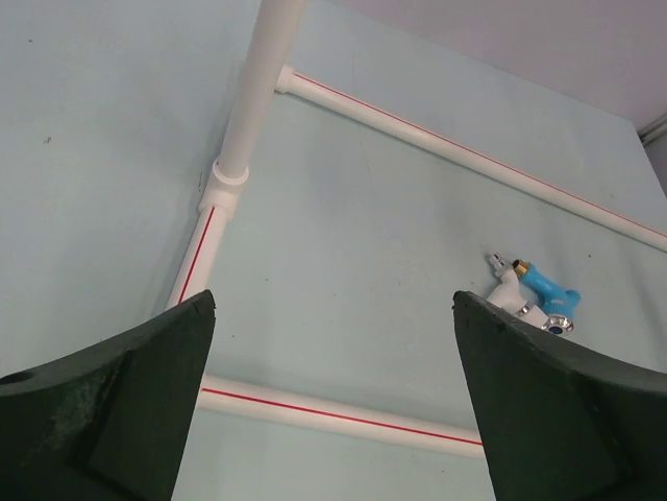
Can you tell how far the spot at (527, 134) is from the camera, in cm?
68.4
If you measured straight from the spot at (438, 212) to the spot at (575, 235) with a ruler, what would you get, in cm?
25.1
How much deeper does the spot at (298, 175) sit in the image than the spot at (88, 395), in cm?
39.1
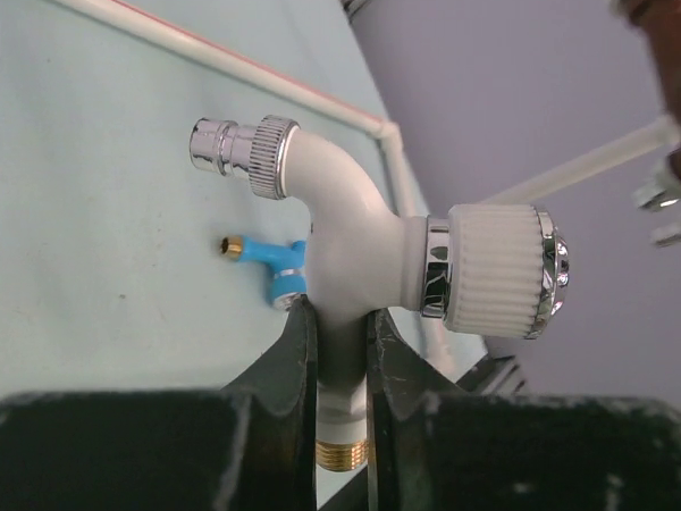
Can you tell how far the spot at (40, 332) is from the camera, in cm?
31.7
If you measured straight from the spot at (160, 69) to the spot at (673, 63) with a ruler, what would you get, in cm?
44.4
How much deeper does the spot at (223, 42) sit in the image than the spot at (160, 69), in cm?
7.8
